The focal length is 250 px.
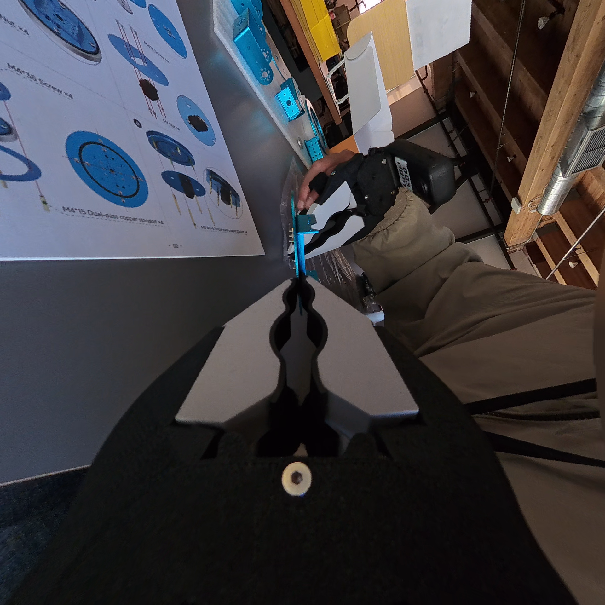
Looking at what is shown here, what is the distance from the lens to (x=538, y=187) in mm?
3912

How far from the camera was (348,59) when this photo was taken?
2.415 ft

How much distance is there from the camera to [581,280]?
4.440m

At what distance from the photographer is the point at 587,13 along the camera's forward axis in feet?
7.135

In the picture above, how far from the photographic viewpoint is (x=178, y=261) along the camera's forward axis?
0.160 metres

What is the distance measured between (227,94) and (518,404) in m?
0.422

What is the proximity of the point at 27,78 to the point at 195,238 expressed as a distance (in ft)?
0.319

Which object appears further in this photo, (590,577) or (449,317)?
(449,317)

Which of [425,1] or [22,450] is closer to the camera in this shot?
[22,450]

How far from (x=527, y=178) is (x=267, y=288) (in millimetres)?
5462

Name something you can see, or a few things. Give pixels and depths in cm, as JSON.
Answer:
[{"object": "white tray", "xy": [229, 42], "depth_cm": 32.1}, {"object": "dark table", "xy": [131, 327], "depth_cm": 12.3}, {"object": "blue round metal plate", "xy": [298, 252], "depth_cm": 13.6}, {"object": "blue bracket", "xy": [306, 222], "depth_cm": 13.8}]

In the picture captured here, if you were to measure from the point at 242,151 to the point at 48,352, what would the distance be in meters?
0.261

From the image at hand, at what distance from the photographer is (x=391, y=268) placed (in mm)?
449

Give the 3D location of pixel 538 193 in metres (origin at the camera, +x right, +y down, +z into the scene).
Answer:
(3.752, -1.732, 4.038)

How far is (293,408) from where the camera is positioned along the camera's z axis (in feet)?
0.731

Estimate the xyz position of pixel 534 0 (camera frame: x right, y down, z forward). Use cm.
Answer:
(318.9, -415.1, 349.3)

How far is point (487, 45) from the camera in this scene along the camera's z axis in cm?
473.2

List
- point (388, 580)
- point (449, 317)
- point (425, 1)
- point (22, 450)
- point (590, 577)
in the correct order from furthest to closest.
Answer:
point (425, 1), point (449, 317), point (590, 577), point (22, 450), point (388, 580)
